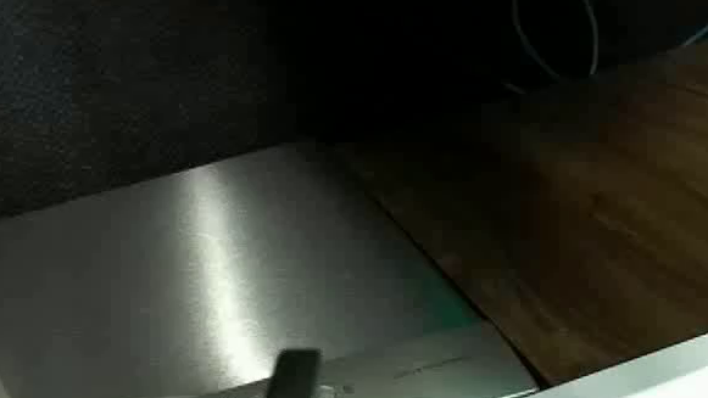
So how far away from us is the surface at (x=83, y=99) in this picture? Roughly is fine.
128 centimetres
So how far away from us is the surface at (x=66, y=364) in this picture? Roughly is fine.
78 centimetres
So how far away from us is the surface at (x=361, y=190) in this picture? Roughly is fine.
106 centimetres
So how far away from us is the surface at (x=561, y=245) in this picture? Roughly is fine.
84 centimetres
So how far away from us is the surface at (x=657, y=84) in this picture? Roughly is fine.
128 centimetres
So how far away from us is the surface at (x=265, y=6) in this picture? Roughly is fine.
131 centimetres
